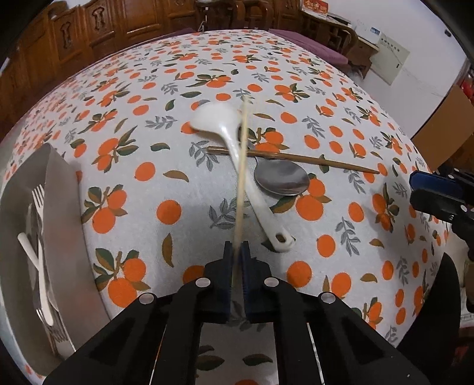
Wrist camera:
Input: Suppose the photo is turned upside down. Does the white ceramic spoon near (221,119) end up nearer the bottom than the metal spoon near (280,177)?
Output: yes
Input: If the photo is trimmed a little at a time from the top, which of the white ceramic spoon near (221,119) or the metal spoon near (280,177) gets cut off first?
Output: the white ceramic spoon
